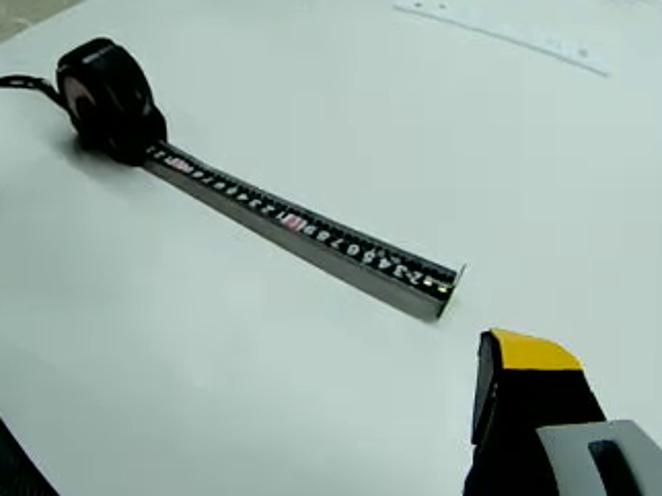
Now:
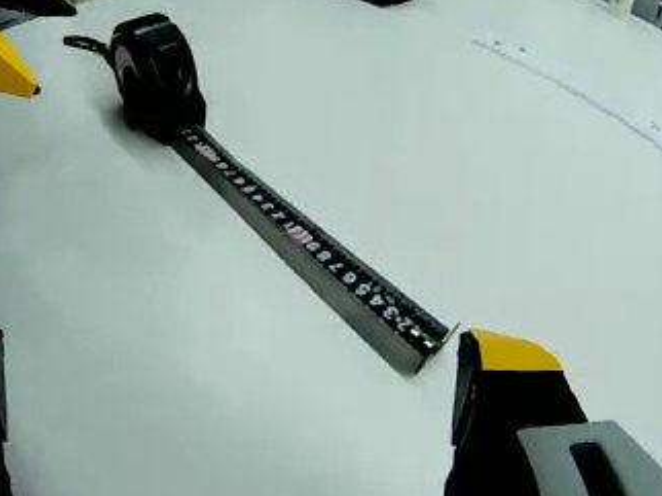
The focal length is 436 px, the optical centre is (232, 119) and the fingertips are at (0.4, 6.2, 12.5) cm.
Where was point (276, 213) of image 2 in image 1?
[265, 207]
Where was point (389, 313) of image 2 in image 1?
[399, 272]
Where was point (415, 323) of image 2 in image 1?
[425, 274]
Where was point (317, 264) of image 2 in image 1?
[319, 245]
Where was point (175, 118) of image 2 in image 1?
[139, 138]
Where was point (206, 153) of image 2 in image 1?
[178, 165]
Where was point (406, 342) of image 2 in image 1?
[422, 293]
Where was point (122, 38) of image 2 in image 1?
[70, 69]
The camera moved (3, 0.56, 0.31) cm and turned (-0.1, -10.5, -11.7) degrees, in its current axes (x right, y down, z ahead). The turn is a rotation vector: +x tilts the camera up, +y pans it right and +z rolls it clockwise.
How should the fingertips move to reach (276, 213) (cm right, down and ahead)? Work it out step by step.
Same point in image 1: (265, 207)
Lens distortion: small
Without the rotation = (265, 207) rotated by (0.1, 10.5, 11.7) degrees = (328, 222)
Parallax in x = 328 - 276 = 52 px
Pixels from centre = 328 - 232 = 96 px
Depth = (focal length × move right - pixels from centre × move ahead) / parallax = (436 × 3 - 96 × 0.31) / 52 = (1308 - 29.76) / 52 = 1278.24 / 52 = 24.6 cm
Right of the camera = (x - centre x) × depth / focal length = (276 - 232) × 24.6 / 436 = 2.5 cm
Down from the camera = (y - centre y) × depth / focal length = (213 - 119) × 24.6 / 436 = 5.3 cm
From the fingertips = (right, down, depth) - fingertips = (2.5, 5.3, 24.6) - (0.4, 6.2, 12.5) = (2.1, -0.9, 12.1) cm
Between the fingers? no
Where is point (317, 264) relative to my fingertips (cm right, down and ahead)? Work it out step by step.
Same point in image 1: (319, 245)
Lens distortion: small
Without the rotation = (319, 245) rotated by (0.1, 10.5, 11.7) degrees = (376, 275)
Parallax in x = 376 - 317 = 59 px
Pixels from centre = 376 - 232 = 144 px
Depth = (focal length × move right - pixels from centre × move ahead) / parallax = (436 × 3 - 144 × 0.31) / 59 = (1308 - 44.64) / 59 = 1263.36 / 59 = 21.4 cm
Right of the camera ≈ 4.4 cm
Down from the camera ≈ 7.5 cm
From the fingertips = (right, down, depth) - fingertips = (4.4, 7.5, 21.4) - (0.4, 6.2, 12.5) = (4.0, 1.3, 8.9) cm
Between the fingers? no
